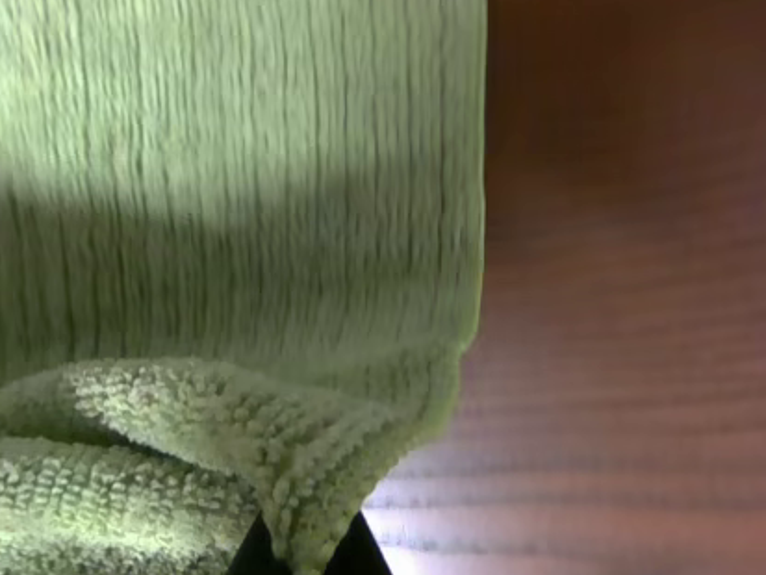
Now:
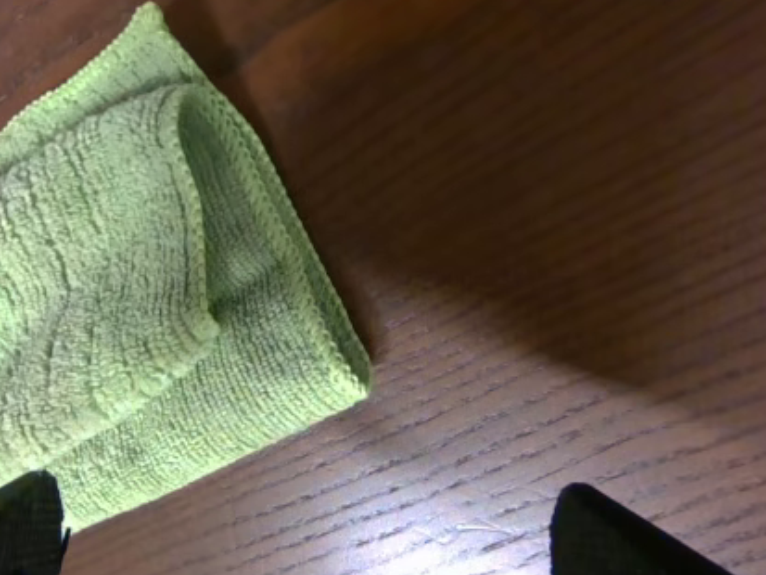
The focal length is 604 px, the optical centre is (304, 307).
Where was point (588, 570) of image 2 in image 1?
on the gripper
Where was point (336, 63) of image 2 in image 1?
out of view
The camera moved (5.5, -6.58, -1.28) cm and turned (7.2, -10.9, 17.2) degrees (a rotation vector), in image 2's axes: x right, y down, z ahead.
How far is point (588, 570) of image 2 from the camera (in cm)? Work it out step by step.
Match in image 1: it moves with the camera, so can't triangulate
Depth by eye ≈ 8.3 cm
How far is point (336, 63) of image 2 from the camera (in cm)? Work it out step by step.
Match in image 1: out of view, so can't triangulate
Depth by eye ≈ 13.7 cm
